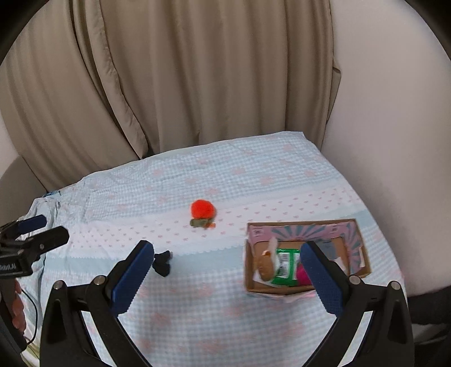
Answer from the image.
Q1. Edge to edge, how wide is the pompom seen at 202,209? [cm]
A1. I'd say 7.6 centimeters.

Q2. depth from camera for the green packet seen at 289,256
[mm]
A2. I'd estimate 407 millimeters.

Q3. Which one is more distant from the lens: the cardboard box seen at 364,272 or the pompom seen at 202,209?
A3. The pompom is deeper.

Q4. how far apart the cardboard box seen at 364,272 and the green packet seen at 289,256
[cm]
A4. I'd say 21.6 centimeters.

